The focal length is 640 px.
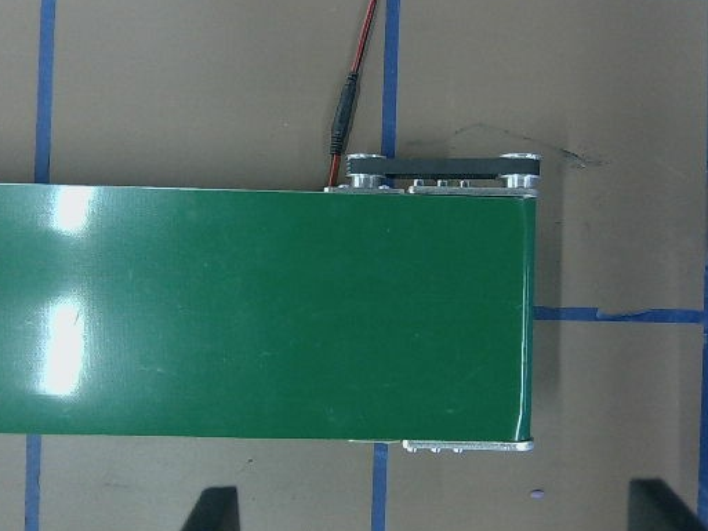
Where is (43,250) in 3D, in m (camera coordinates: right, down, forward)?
(-0.185, -0.009, 0.389)

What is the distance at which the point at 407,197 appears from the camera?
1.258 feet

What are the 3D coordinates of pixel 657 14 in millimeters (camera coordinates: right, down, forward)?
(219, -181, 447)

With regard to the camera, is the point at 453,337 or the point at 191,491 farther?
the point at 191,491

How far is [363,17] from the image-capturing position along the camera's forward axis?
0.449 m

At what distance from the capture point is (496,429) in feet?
1.267

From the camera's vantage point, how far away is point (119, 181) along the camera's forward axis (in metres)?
0.453

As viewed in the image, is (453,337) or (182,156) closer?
(453,337)

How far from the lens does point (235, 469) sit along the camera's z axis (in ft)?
1.498

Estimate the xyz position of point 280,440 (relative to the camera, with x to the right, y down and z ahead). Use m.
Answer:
(-0.051, 0.124, 0.456)

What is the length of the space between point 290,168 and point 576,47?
22.2cm

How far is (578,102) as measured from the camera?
44.9 centimetres

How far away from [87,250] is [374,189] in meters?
0.176

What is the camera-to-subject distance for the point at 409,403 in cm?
38.7

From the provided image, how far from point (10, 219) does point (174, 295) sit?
0.351 feet

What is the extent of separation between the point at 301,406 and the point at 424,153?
0.194m

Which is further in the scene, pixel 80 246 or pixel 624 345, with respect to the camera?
pixel 624 345

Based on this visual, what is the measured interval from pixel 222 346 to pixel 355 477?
146 mm

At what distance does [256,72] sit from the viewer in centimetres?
45.1

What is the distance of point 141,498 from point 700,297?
1.391 ft

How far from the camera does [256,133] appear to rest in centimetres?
45.2
